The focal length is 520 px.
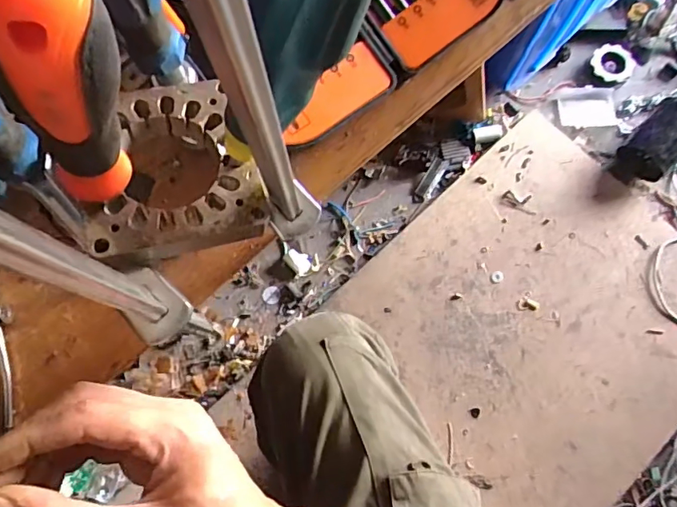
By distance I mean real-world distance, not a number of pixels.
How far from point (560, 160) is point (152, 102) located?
1.04m

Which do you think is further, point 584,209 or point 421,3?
point 584,209

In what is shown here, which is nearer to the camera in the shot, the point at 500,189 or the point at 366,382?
the point at 366,382

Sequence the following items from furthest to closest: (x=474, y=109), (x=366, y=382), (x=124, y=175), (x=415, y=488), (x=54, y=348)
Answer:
(x=474, y=109)
(x=366, y=382)
(x=415, y=488)
(x=54, y=348)
(x=124, y=175)

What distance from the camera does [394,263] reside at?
1.03m

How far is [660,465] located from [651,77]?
84.0 cm

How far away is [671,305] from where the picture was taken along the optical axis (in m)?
1.02

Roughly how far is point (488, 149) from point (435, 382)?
50.9 centimetres

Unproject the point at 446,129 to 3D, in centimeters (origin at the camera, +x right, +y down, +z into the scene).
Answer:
(23.1, -26.7, 111.2)

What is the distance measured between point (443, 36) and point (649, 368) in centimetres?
92.6

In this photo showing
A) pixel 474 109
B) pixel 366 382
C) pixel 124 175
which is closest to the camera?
pixel 124 175

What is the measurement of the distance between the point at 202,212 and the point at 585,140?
1124 mm

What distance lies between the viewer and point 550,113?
3.802 feet

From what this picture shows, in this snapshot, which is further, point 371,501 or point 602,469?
point 602,469

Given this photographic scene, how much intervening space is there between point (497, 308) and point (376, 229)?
284 millimetres

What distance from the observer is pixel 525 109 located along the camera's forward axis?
1.16m

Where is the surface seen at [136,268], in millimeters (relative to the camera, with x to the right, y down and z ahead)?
(-87, 6, 223)

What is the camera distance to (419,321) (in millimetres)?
990

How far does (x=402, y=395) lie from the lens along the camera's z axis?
0.49 meters

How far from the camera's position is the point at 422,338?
98.3 cm

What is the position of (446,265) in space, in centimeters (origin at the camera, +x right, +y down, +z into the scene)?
(21.5, 2.3, 102.7)

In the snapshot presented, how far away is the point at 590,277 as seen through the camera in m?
1.03

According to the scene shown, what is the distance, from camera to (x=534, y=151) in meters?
1.10
